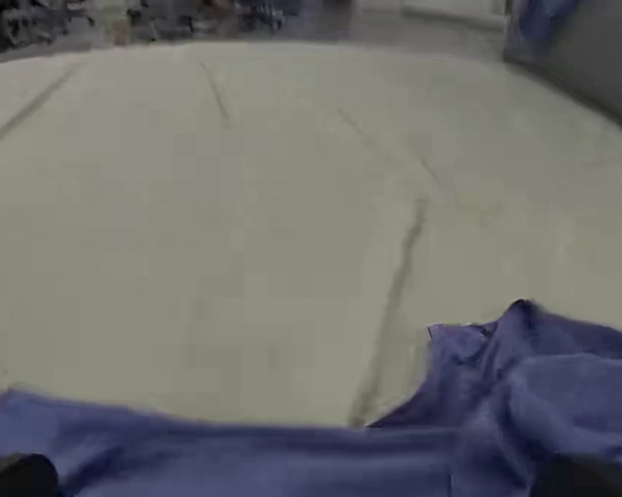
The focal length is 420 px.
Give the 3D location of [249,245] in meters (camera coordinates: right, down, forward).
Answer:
(-0.050, -0.003, 0.339)

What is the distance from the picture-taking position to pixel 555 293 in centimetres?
32.1

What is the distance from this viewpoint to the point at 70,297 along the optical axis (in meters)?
0.277

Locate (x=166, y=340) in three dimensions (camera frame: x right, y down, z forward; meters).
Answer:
(-0.094, 0.060, 0.259)

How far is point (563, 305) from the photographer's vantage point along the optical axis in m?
0.310

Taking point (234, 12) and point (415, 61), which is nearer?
point (415, 61)

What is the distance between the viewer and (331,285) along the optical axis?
0.309 metres

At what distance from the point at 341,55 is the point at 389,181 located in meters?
0.568

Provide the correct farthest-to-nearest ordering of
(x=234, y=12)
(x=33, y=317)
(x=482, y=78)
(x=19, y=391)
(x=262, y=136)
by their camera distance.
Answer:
(x=234, y=12), (x=482, y=78), (x=262, y=136), (x=33, y=317), (x=19, y=391)

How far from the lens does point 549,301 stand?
0.312 metres

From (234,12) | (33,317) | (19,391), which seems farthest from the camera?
(234,12)

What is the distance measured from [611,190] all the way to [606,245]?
165mm

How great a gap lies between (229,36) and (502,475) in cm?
384.1

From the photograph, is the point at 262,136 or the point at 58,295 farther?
the point at 262,136

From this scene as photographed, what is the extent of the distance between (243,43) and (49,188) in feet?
2.267

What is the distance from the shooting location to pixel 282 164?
1.472ft

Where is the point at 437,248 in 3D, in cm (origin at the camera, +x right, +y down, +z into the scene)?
(11.0, 0.0, 35.6)

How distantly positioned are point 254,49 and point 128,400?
85.0 centimetres

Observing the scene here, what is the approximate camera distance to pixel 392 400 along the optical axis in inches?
9.37

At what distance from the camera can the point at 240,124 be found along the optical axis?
0.531m

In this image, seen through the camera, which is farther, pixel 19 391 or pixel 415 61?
pixel 415 61

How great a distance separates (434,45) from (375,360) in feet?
15.005

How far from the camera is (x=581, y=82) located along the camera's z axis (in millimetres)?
896
